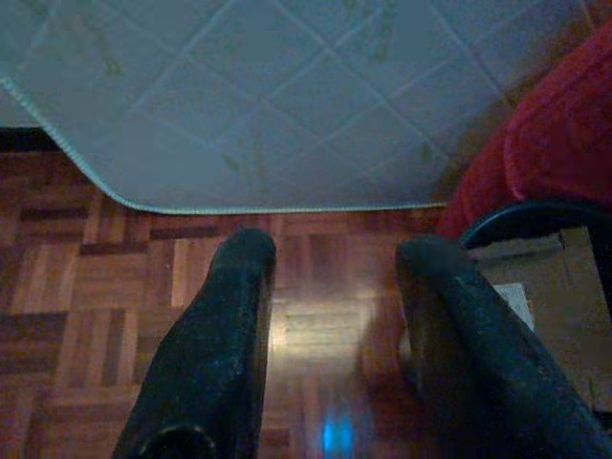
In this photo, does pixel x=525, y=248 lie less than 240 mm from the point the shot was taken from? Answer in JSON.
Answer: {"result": false}
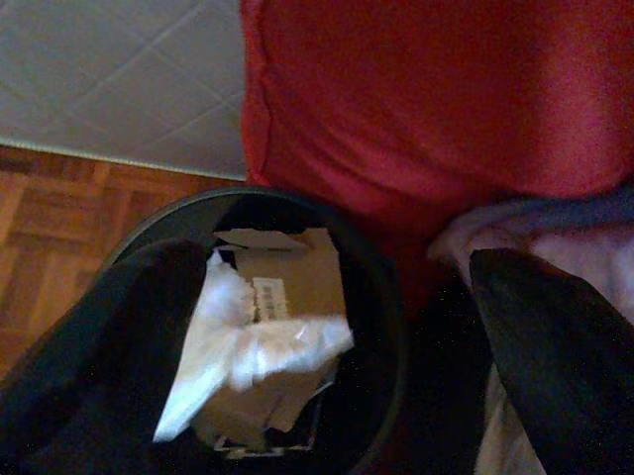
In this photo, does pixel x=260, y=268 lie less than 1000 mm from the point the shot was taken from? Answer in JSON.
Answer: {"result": true}
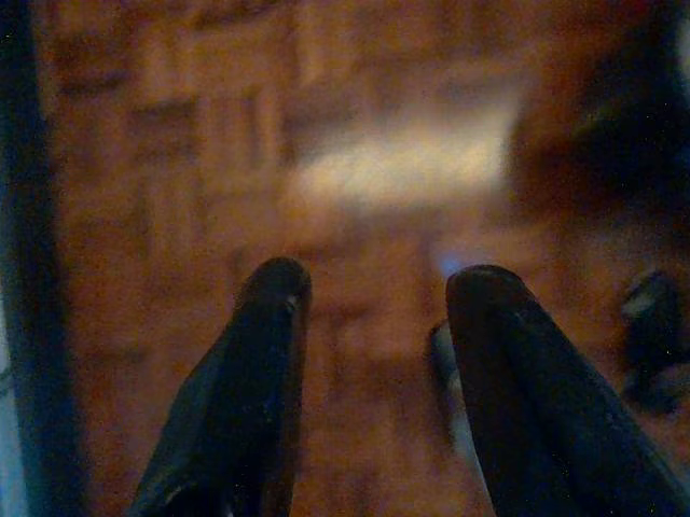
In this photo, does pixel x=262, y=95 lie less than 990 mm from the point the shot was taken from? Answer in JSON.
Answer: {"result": true}
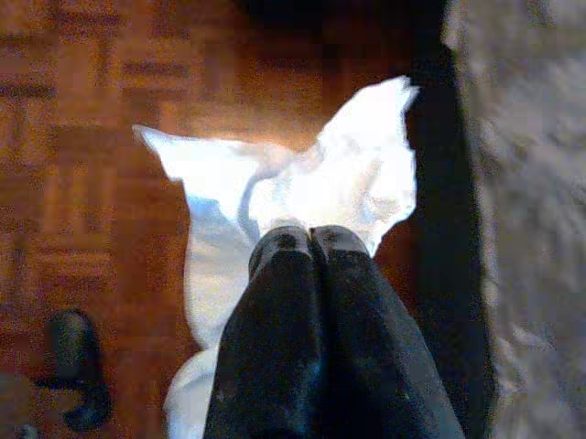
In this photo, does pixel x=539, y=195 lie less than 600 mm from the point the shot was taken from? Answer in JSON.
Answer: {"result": true}
